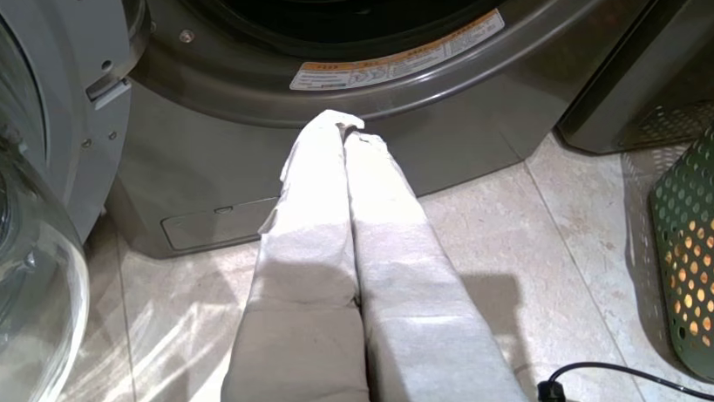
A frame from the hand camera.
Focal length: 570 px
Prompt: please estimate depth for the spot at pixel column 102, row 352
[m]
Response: The spot at pixel column 102, row 352 sits about 0.748 m away.

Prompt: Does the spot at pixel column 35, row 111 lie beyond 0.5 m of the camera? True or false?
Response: false

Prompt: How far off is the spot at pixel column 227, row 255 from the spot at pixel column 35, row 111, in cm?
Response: My estimate is 51.2 cm.

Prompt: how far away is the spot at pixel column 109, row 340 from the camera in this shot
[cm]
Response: The camera is 75.6 cm from the spot at pixel column 109, row 340.

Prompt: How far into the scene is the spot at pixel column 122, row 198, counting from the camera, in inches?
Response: The camera is 24.9 in from the spot at pixel column 122, row 198.

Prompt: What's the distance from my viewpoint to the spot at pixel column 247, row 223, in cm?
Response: I'd say 77.6 cm.

